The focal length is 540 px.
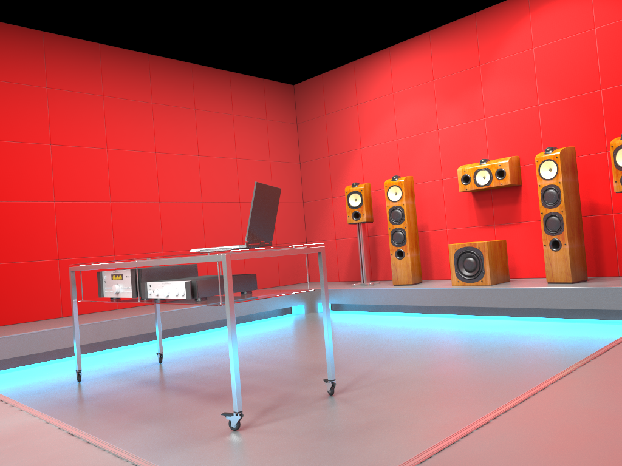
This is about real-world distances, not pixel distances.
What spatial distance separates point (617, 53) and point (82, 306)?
16.1 ft

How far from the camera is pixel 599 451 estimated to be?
1002 millimetres

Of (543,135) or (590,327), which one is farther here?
(543,135)

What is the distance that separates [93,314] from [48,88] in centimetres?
201

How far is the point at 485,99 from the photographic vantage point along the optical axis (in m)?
5.01

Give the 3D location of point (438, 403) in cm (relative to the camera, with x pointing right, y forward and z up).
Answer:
(52, 219, -69)

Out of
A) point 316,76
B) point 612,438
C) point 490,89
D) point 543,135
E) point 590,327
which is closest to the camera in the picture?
point 612,438

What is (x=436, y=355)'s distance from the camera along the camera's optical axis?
10.1 feet

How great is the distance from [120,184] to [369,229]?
266cm

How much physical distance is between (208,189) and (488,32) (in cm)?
318

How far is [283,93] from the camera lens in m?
6.68

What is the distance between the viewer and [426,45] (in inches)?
214

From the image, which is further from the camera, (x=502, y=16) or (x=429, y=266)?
(x=429, y=266)

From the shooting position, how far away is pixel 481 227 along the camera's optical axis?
5083 mm

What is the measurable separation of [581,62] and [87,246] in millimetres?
4499

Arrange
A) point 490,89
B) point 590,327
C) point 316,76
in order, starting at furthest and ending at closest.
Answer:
point 316,76, point 490,89, point 590,327

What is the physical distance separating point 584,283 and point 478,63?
227cm

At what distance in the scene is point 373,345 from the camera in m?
3.55

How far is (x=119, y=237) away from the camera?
5.04m

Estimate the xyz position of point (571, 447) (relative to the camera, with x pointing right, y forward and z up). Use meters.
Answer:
(0.50, 1.03, -0.41)

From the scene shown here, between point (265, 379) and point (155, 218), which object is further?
point (155, 218)

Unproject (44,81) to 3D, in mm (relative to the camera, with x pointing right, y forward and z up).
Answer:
(-2316, 4673, 1315)

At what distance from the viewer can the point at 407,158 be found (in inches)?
222
